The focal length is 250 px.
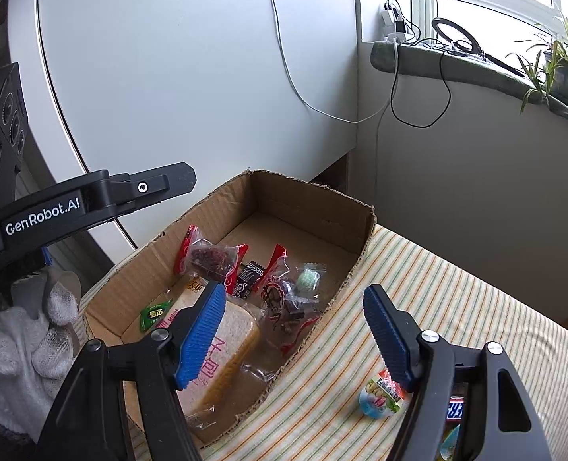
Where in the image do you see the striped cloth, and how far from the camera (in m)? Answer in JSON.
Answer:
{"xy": [430, 290], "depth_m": 0.213}

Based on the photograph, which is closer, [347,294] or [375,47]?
[347,294]

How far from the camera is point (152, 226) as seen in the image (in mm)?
325

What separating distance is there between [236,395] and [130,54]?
364mm

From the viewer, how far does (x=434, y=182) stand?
543mm

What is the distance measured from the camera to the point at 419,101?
0.45 metres

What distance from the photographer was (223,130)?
1.133ft

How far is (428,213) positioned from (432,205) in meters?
0.03

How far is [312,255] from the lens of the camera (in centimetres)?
26.2

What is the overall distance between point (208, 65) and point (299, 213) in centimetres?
24.1

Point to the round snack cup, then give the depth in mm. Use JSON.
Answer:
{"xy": [378, 398], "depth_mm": 140}

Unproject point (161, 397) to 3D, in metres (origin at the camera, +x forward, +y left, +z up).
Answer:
(0.047, 0.032, -0.044)

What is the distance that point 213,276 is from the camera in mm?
221

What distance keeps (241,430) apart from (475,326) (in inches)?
9.23

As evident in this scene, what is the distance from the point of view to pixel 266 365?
0.18 m

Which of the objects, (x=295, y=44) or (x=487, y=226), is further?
(x=487, y=226)

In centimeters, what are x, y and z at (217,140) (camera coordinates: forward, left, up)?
(34.6, 10.2, 13.6)

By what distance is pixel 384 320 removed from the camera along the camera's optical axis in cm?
8.5

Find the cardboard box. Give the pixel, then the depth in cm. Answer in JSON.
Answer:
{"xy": [311, 195], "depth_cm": 25.8}
